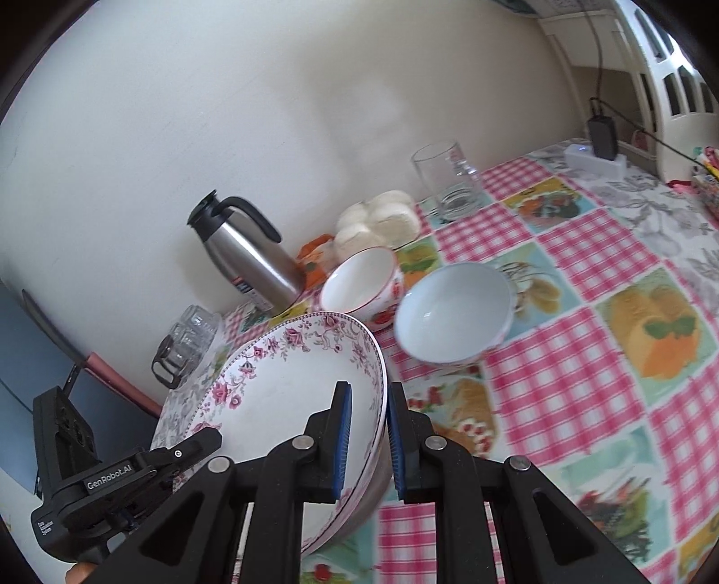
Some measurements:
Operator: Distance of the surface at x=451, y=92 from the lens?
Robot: 38.5 centimeters
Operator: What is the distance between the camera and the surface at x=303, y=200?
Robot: 55.5 centimeters
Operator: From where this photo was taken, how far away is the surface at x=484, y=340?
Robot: 22.8 centimeters
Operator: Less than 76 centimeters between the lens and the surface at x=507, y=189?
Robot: yes
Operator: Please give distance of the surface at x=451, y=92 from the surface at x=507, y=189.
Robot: 23.5 centimeters
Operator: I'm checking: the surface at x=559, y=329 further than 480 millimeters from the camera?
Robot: no
